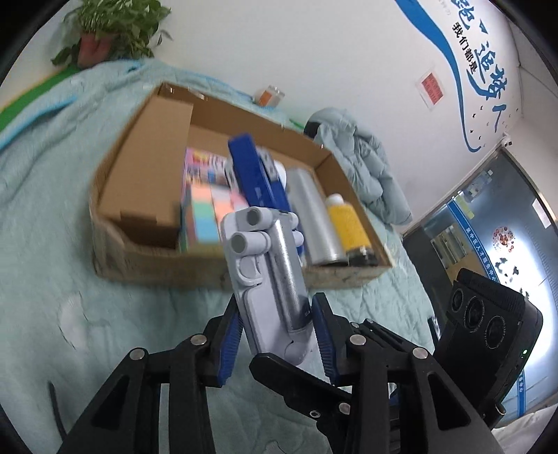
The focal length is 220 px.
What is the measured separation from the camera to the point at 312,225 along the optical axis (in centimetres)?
27.7

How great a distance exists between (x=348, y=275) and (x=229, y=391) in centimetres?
23.5

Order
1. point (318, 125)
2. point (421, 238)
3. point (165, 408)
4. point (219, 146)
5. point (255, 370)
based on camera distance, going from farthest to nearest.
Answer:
point (421, 238)
point (318, 125)
point (219, 146)
point (165, 408)
point (255, 370)

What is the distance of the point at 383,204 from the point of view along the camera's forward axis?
0.711m

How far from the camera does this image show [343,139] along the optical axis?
2.026ft

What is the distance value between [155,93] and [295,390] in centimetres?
43.9

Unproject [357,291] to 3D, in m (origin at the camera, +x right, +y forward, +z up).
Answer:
(0.155, 0.394, -0.096)

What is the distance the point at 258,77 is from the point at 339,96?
434mm

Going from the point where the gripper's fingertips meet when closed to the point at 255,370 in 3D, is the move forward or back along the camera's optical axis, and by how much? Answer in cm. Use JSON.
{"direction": "back", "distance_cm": 3.3}

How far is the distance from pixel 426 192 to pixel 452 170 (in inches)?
16.03

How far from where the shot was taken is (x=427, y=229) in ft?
7.341

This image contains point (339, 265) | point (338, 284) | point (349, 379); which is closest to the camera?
point (349, 379)

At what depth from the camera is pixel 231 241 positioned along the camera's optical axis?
0.348ft

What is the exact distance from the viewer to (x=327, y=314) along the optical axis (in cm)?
9.9

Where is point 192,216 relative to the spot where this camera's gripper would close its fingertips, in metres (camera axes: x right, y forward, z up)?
(-0.069, 0.031, 0.055)

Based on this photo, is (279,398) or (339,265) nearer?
(279,398)

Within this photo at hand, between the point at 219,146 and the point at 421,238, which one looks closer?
the point at 219,146

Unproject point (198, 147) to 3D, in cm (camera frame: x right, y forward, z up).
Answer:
(-15.2, 35.6, 17.7)

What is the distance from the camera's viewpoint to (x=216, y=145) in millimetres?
394

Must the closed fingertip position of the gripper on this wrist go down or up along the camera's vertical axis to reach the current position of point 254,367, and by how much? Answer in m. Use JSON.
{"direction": "down", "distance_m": 0.030}

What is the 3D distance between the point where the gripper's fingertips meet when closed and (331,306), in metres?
0.226

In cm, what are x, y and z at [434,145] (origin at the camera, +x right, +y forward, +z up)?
(127.0, 128.4, 78.6)

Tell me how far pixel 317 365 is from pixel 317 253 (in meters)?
0.148

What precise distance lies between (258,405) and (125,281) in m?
0.188

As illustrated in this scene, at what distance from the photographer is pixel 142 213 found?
0.158 meters

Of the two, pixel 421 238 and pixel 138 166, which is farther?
pixel 421 238

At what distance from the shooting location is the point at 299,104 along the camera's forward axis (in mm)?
906
